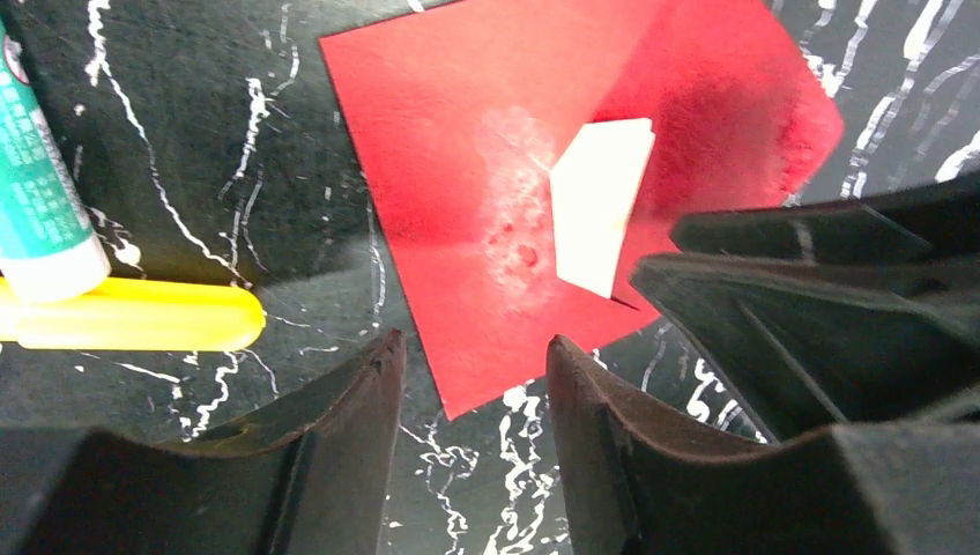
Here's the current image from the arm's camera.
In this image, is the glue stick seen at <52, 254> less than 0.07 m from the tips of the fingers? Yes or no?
no
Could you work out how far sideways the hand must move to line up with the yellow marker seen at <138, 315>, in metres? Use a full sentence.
Lining my fingers up with the yellow marker seen at <138, 315> takes a sideways move of 0.089 m to the left.
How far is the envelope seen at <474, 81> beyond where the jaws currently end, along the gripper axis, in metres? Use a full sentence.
Counting only the direction the gripper points, the envelope seen at <474, 81> is ahead of the jaw tips by 0.056 m.
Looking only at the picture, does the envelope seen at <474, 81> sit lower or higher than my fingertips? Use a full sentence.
The envelope seen at <474, 81> is higher in the picture.
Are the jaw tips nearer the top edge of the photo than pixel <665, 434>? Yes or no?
Yes.
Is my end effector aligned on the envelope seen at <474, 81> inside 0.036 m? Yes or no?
no
